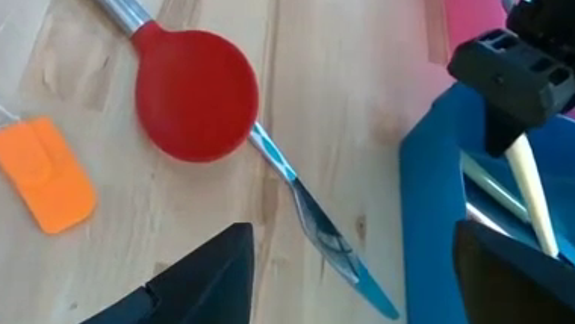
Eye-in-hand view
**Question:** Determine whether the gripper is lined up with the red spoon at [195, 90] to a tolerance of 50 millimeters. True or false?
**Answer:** false

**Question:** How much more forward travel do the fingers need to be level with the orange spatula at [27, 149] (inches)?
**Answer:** 5.4 inches

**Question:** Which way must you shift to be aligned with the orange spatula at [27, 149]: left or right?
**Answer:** left

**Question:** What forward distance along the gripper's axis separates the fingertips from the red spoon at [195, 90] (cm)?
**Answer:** 17.6 centimeters

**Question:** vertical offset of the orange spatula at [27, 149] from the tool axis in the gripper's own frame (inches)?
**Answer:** down 1.0 inches

